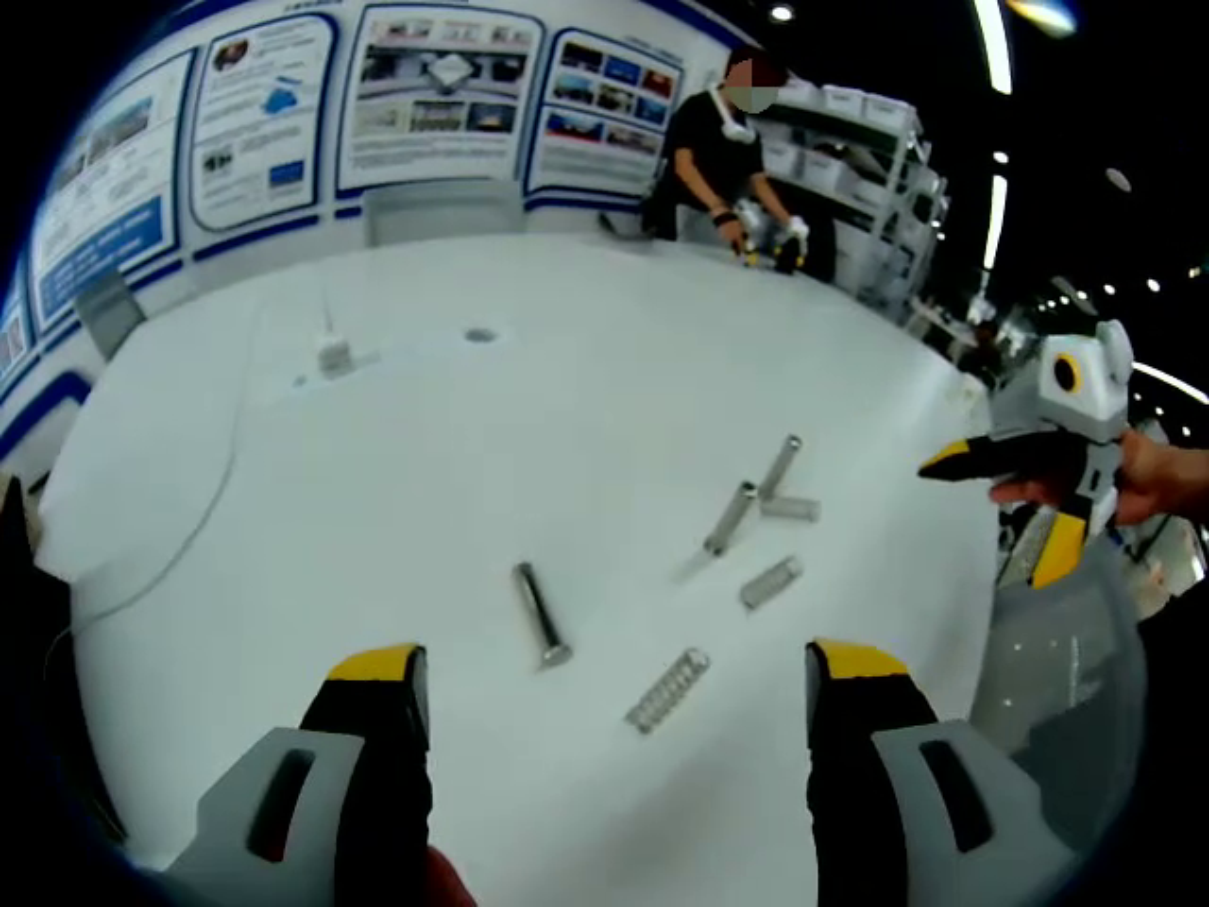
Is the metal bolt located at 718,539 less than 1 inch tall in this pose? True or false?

False.

